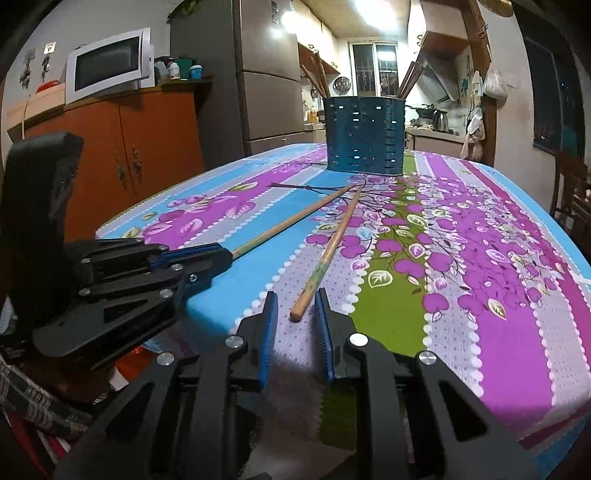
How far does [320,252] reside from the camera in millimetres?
181

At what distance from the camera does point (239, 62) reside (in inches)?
30.01

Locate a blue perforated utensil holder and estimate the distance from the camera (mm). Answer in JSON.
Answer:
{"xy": [364, 134], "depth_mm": 347}

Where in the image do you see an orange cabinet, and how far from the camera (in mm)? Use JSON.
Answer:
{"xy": [147, 147], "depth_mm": 718}

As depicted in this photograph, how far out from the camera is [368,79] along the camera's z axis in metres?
2.761

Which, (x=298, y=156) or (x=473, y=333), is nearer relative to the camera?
(x=473, y=333)

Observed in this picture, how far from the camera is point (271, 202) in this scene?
286 mm

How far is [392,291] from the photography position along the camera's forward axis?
13.5 centimetres

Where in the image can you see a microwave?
(107,66)

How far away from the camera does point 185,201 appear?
339 mm

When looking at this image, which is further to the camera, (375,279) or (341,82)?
(341,82)

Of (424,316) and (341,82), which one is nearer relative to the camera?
(424,316)

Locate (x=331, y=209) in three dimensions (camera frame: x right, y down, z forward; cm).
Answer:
(3.8, -4.0, 25.2)

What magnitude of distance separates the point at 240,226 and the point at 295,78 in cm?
135.6

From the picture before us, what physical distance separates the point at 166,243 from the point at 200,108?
3.700 ft

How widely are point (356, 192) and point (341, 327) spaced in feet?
0.797

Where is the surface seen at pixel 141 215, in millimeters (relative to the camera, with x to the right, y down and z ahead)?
(-260, -48, 312)

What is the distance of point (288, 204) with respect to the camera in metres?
0.275

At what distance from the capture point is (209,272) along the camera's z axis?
146 mm

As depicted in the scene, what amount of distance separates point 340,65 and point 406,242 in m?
3.759
